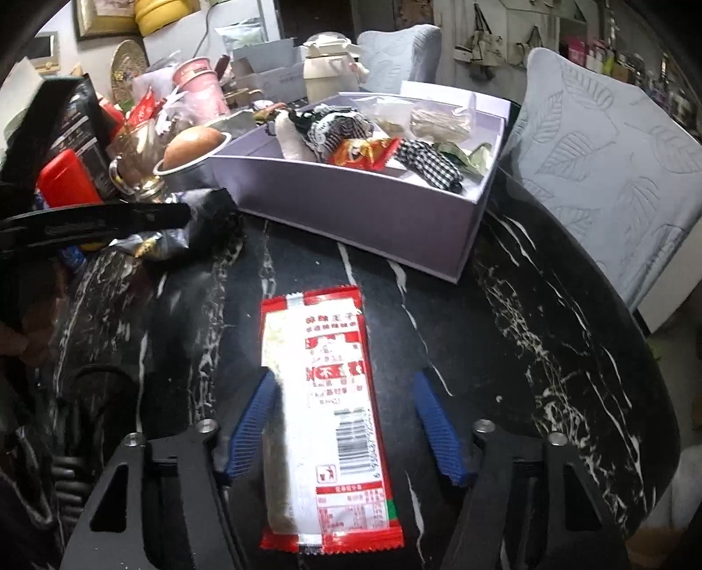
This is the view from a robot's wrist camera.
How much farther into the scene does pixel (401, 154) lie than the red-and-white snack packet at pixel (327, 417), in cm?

12.7 centimeters.

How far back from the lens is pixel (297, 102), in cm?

52.4 centimeters.

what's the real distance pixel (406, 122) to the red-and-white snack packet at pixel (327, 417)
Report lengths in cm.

26.8 centimeters.

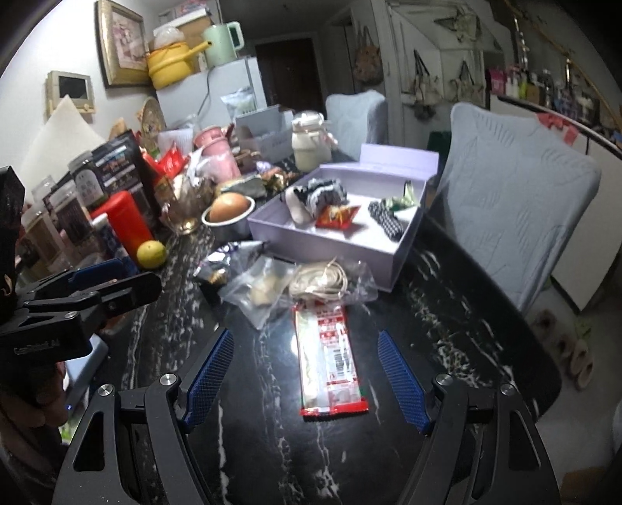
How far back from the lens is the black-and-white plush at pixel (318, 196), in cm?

36.8 centimeters.

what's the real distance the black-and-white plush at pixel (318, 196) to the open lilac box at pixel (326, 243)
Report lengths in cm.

11.5 centimeters.

